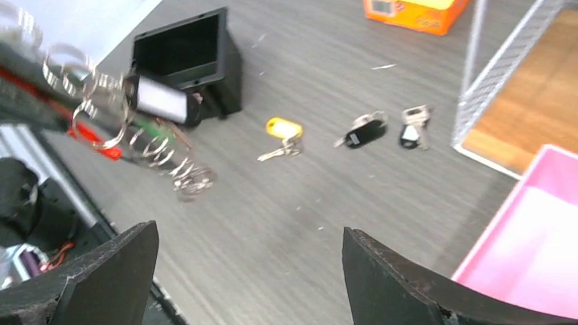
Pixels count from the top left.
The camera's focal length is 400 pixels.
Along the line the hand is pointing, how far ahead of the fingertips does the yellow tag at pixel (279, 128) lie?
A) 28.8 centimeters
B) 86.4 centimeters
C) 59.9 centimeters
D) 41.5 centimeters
A
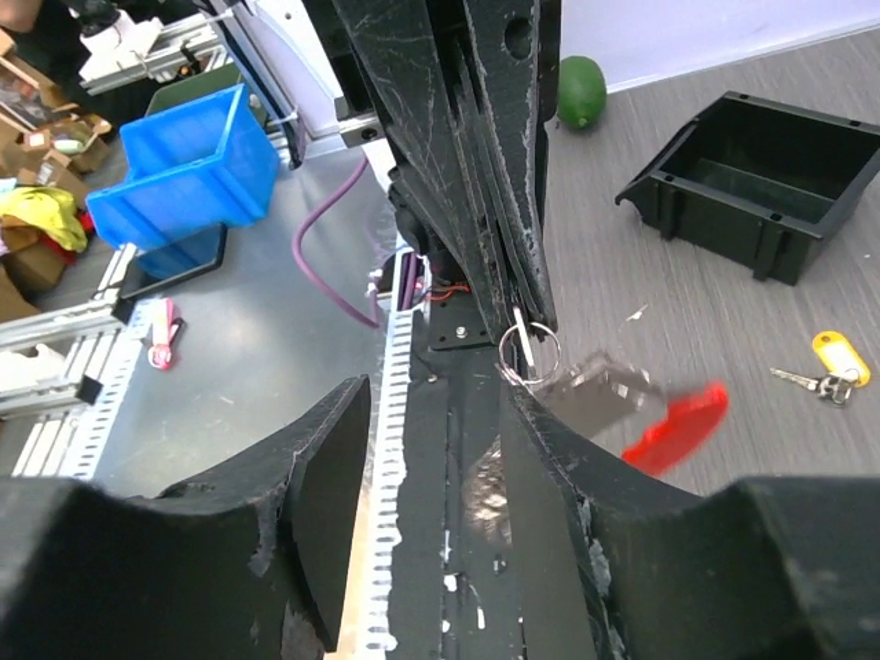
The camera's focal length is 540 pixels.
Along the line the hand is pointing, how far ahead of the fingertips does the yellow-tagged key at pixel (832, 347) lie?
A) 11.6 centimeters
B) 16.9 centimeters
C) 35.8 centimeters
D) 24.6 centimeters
B
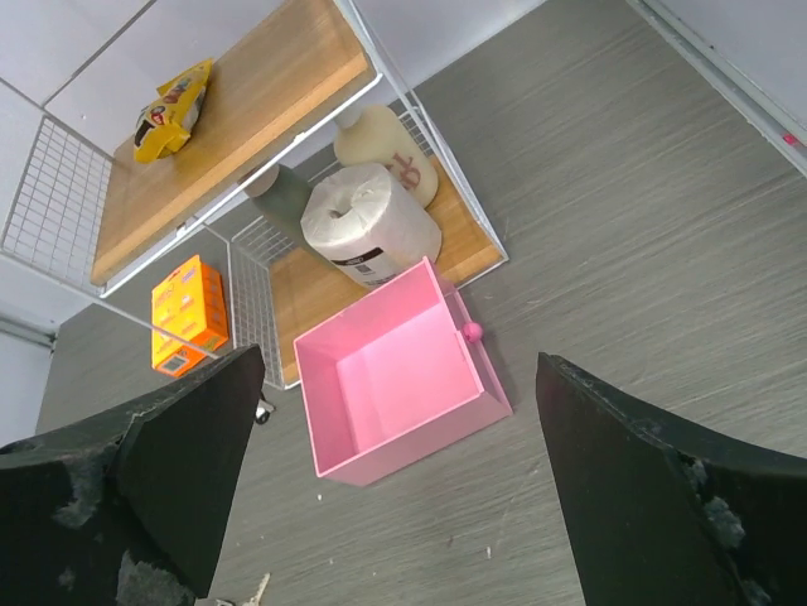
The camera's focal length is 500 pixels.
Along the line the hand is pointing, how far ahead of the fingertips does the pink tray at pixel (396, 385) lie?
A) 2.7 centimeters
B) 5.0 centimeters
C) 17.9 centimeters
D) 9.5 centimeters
C
